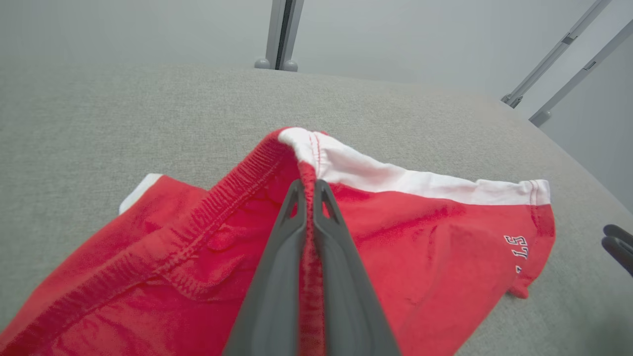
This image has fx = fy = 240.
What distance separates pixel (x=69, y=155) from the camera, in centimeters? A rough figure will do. I'd estimate 17 cm.
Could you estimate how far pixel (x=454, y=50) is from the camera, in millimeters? Depth: 758 mm.
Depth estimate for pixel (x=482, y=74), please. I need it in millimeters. Roughly 871 mm from the viewpoint.
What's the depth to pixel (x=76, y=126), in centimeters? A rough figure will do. 19 cm from the camera.
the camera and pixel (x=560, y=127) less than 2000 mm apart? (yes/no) Yes
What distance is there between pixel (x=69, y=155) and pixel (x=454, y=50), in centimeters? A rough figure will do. That's roughly 93 cm.
